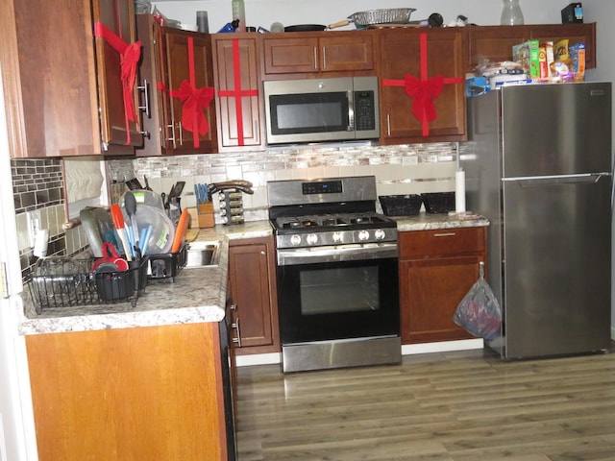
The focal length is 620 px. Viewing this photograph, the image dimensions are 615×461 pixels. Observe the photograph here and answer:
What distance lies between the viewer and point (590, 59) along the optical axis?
13.4 ft

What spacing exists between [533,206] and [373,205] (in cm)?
106

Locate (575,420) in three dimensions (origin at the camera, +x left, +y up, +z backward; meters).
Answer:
(-1.26, -0.89, -2.93)

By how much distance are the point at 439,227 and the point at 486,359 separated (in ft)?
2.80

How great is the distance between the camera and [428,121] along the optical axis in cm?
399

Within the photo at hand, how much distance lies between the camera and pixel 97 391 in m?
1.79

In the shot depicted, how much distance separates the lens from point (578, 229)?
12.2 ft

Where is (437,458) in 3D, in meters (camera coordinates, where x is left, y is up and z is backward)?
(-0.55, -0.96, -2.62)

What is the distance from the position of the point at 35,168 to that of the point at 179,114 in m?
1.64

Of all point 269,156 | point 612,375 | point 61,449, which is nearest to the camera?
point 61,449

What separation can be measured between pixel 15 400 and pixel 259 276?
2.05 meters

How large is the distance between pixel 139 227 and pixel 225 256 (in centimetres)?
64

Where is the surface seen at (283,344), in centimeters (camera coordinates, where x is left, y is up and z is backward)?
(14, -68, -371)

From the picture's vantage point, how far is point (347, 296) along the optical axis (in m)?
3.71

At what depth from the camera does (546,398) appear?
3.19 m

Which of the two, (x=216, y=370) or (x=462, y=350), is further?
(x=462, y=350)

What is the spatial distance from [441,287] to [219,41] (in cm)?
203

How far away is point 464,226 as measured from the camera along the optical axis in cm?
380

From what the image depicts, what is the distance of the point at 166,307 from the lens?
1799 mm

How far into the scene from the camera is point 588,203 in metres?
3.71

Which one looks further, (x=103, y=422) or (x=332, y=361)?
(x=332, y=361)

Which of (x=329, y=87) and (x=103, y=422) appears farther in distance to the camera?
(x=329, y=87)

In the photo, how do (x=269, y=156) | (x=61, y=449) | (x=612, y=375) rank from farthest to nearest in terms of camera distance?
(x=269, y=156) > (x=612, y=375) > (x=61, y=449)
